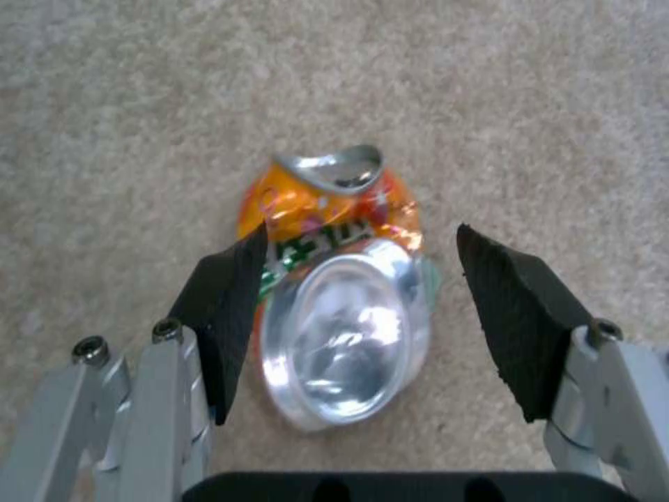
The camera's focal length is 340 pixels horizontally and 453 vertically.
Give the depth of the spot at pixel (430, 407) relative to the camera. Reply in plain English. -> From the viewpoint of this photo, the spot at pixel (430, 407) is 16.3 cm away.
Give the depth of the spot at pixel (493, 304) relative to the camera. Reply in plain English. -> From the viewpoint of this photo, the spot at pixel (493, 304) is 10.9 cm away.
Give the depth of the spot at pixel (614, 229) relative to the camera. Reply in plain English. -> From the viewpoint of this photo, the spot at pixel (614, 229) is 20.1 cm away.
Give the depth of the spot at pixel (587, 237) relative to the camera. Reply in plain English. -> From the viewpoint of this photo, the spot at pixel (587, 237) is 19.8 cm away.
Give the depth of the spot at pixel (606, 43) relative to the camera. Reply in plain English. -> From the viewpoint of this photo, the spot at pixel (606, 43) is 24.6 cm away.
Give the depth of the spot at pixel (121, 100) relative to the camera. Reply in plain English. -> From the viewpoint of this photo, the spot at pixel (121, 100) is 19.4 cm away.
